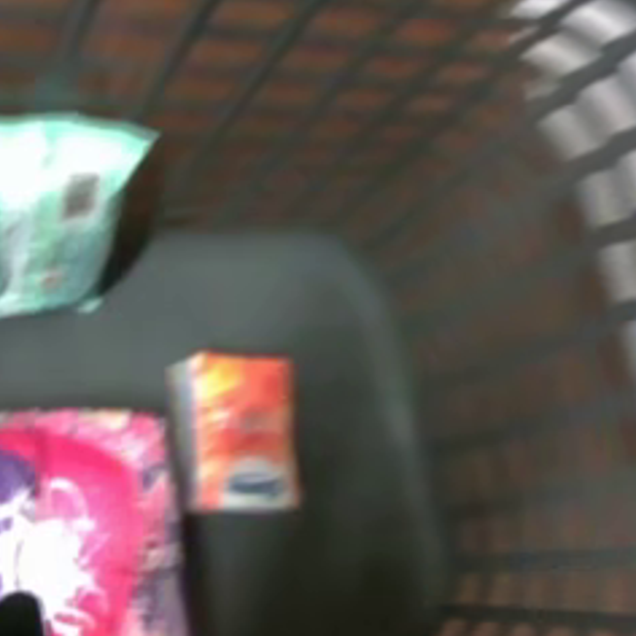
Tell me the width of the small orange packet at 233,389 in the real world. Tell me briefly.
5.2 cm or so.
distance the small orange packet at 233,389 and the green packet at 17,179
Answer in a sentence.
That's roughly 15.0 cm.
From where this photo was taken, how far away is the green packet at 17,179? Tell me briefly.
Roughly 30.1 cm.
